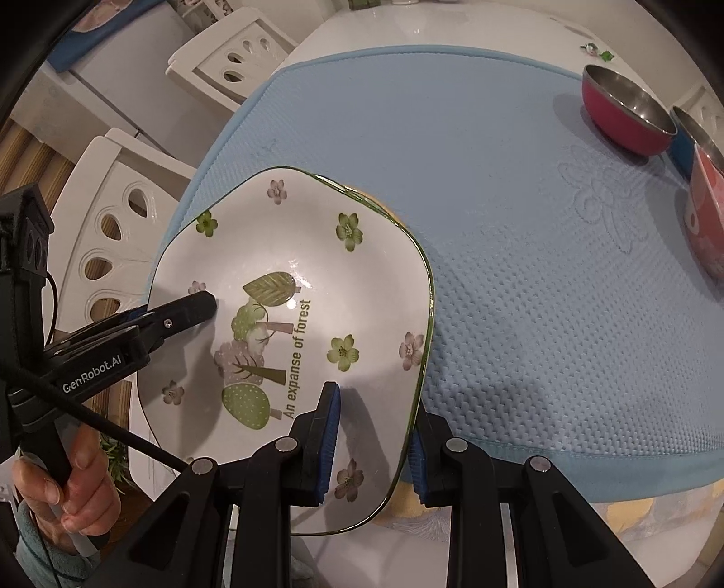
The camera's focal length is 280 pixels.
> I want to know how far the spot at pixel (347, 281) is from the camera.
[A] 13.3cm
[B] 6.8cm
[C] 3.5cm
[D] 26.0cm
[A] 13.3cm
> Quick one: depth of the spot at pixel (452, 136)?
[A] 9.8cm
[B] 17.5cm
[B] 17.5cm
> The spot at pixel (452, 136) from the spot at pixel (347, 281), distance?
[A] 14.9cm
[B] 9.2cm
[A] 14.9cm
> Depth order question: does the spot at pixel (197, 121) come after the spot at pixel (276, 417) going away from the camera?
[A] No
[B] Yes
[B] Yes
